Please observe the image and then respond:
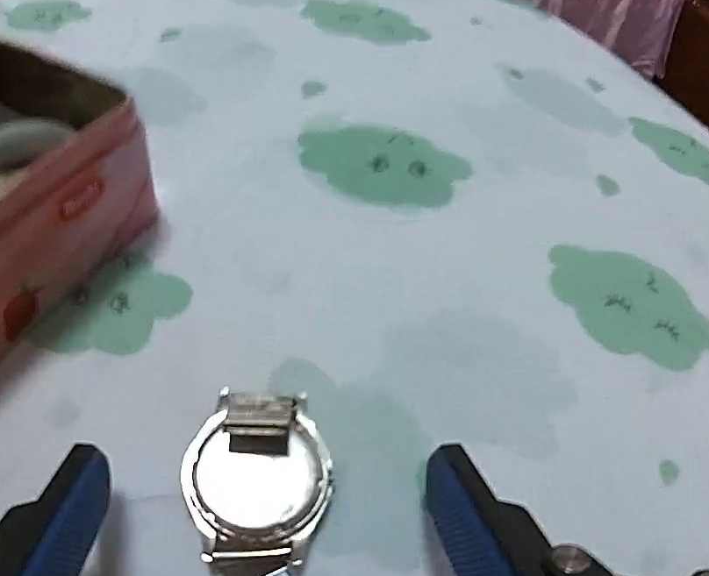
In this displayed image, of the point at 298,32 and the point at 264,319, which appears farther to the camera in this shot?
the point at 298,32

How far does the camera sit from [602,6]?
1.027 meters

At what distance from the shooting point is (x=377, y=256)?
0.173 m

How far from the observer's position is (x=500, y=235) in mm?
184

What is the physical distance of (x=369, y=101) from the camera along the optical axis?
0.224 m

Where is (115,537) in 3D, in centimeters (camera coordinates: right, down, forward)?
(-5.5, 6.0, 10.9)

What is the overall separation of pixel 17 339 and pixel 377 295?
0.110 meters

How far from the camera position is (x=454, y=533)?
0.102 metres

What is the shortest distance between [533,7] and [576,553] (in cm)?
34.1

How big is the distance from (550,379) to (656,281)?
2.70 inches

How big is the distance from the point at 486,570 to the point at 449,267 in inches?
4.14

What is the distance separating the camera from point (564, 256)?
0.182 metres

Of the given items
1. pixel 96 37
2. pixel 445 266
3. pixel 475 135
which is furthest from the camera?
pixel 96 37

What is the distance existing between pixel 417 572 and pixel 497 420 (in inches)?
1.87

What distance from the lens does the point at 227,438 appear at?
0.125 metres

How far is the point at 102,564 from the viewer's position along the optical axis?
105mm

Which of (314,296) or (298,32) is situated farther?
(298,32)

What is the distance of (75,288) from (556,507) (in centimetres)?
15.6

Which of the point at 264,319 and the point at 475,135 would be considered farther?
the point at 475,135

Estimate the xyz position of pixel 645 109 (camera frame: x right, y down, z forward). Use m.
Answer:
(0.164, -0.098, 0.254)

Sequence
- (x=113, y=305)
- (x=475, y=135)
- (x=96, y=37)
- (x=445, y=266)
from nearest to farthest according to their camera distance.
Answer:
(x=113, y=305) < (x=445, y=266) < (x=475, y=135) < (x=96, y=37)

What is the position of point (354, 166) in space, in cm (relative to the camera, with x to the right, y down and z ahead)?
(0.1, -4.5, 19.7)

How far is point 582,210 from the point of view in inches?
7.77
